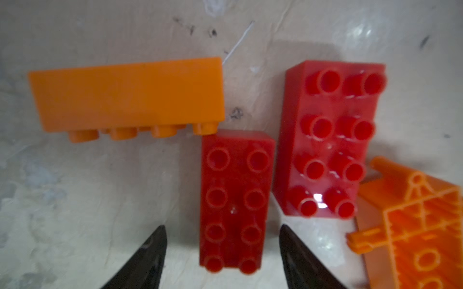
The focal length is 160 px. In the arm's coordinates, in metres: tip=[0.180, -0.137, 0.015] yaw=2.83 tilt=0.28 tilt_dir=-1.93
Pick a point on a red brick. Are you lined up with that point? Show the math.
Red brick: pixel (234, 200)
Going straight down, the gripper lands at: (223, 231)
Offset right in the image ≈ 0.004 m
Offset up in the image ≈ 0.030 m
Image right, in the arm's axes = (cos(yaw), sin(yaw)) = (cos(2.83), sin(2.83)) = (-0.952, 0.307)
Image up, in the arm's axes = (-sin(yaw), cos(yaw)) = (-0.307, -0.952)
Move = offset right · image right + offset up · image up = 0.004 · (-0.952, 0.307) + 0.030 · (-0.307, -0.952) = (-0.013, -0.027) m
New position = tip + move = (0.180, -0.137) + (-0.013, -0.027) = (0.167, -0.164) m
Length of the move = √((-0.013)² + (-0.027)²) = 0.030 m
Lined up (within 0.02 m)? 0.030 ≥ 0.02, so no
